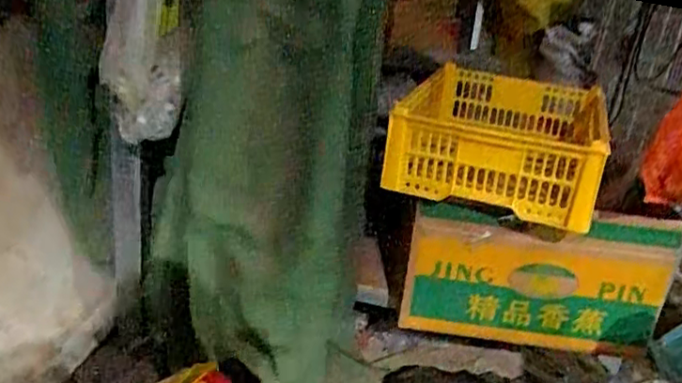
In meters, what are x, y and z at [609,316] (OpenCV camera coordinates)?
(0.467, 0.218, 1.120)

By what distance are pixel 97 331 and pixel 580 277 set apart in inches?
36.82

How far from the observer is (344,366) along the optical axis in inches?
49.44

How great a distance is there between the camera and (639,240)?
104.6 centimetres

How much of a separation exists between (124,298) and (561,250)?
2.783ft

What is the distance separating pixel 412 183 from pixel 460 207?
0.092 m

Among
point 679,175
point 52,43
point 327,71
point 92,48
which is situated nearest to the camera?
point 679,175

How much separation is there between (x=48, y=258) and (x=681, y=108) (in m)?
1.204

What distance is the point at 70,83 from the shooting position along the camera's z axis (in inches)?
46.07

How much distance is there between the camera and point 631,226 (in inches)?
40.71

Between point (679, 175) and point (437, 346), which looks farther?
point (437, 346)

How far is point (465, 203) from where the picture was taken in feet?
3.447

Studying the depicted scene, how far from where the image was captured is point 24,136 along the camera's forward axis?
1.349 m

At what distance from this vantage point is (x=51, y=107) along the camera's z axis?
1.274 metres

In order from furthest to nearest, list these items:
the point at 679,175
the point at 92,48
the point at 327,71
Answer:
the point at 327,71 > the point at 92,48 > the point at 679,175

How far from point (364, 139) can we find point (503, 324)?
52.7 cm

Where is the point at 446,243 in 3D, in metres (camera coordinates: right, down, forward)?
(0.179, 0.088, 1.088)

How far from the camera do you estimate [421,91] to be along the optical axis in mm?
1296

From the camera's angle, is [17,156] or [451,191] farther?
[17,156]

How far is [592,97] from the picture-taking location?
4.409 feet

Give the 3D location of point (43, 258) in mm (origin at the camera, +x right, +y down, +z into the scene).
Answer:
(-622, 141, 1345)

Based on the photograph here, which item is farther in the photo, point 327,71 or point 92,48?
point 327,71

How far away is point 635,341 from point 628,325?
5.2cm
